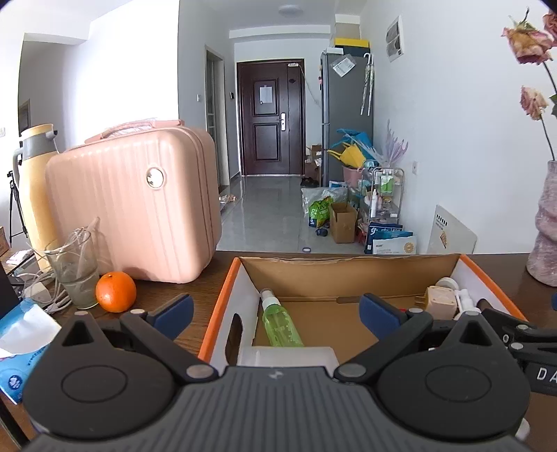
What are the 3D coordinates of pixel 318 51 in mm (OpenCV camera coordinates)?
(693, -3059, 3611)

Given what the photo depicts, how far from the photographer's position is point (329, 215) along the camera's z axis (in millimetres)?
2451

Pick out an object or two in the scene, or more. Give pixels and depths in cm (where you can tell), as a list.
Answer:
- orange [116, 292]: 30.4 cm
- pink suitcase [136, 205]: 32.2 cm
- thermos jug [33, 181]

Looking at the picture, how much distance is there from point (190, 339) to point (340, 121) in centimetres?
279.5

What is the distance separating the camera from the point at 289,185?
12.953 ft

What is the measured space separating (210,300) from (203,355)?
0.178 meters

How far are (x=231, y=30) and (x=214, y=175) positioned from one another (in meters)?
4.494

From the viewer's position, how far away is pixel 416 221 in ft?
5.070

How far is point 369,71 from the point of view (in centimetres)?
228.8

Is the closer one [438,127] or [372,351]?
[372,351]

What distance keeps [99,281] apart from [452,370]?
0.401 metres

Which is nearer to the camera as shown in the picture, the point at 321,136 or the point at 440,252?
the point at 440,252

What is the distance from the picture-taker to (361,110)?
251.2cm

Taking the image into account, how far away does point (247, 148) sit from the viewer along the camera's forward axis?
449.4 centimetres

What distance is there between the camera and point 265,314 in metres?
0.298

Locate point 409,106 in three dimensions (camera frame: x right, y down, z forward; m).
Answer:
(0.947, -0.893, 1.531)

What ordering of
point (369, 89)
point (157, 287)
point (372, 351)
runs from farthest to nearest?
point (369, 89) > point (157, 287) > point (372, 351)

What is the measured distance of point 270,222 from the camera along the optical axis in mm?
2696
